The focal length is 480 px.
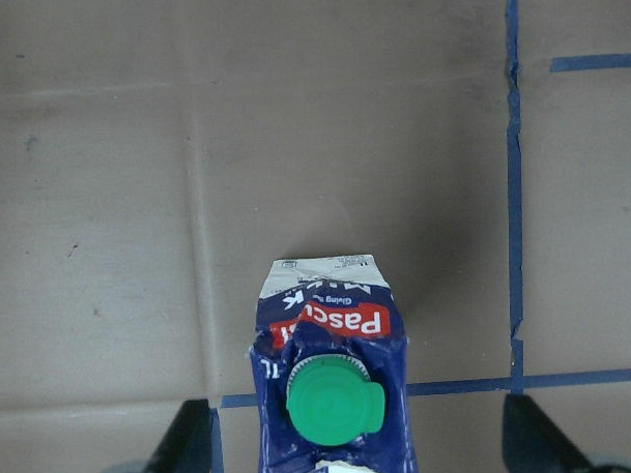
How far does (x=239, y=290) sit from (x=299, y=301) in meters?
0.148

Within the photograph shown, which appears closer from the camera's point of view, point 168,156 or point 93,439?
point 168,156

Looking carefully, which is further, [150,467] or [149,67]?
[149,67]

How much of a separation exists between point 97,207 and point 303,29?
0.644 feet

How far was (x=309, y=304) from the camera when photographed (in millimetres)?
202

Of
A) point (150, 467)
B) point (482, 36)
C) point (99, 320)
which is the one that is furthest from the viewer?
point (99, 320)

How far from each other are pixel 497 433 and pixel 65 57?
42.6 cm

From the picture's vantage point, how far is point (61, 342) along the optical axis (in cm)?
36.8

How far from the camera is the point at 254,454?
379 mm

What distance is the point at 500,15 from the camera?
0.335 meters

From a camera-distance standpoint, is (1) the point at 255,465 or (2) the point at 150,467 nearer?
(2) the point at 150,467

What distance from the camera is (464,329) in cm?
36.4

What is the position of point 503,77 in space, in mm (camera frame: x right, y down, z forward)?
(133, -113, 340)

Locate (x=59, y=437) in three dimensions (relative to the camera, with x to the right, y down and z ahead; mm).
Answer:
(-201, 158, 378)

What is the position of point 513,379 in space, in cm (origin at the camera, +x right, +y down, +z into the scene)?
(15.2, 11.0, 36.8)

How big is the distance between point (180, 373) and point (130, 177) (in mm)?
153

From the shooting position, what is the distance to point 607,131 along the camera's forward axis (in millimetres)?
345

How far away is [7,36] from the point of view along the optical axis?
339 mm

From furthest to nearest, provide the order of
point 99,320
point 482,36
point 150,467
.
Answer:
point 99,320 → point 482,36 → point 150,467

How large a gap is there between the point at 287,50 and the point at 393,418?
0.261 metres

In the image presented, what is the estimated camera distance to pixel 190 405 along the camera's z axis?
140mm

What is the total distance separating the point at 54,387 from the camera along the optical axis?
372 millimetres

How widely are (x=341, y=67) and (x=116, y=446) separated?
33.7 centimetres
